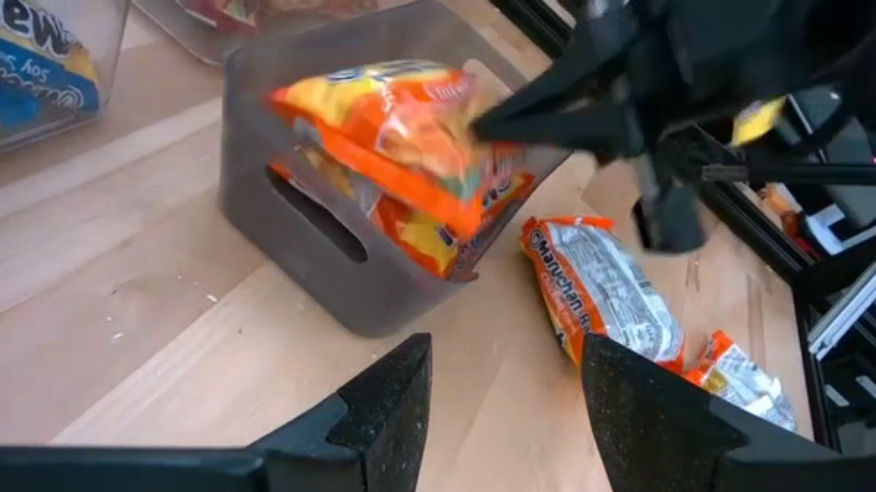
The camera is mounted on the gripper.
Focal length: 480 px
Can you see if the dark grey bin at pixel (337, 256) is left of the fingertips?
Yes
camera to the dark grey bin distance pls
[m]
Around 0.217 meters
